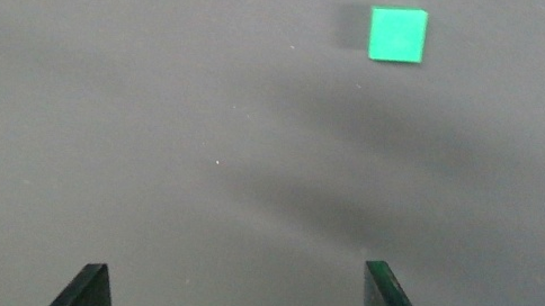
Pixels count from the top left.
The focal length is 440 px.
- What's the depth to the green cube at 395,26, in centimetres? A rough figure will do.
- 31 centimetres
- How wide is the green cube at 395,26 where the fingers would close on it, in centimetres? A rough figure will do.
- 4 centimetres
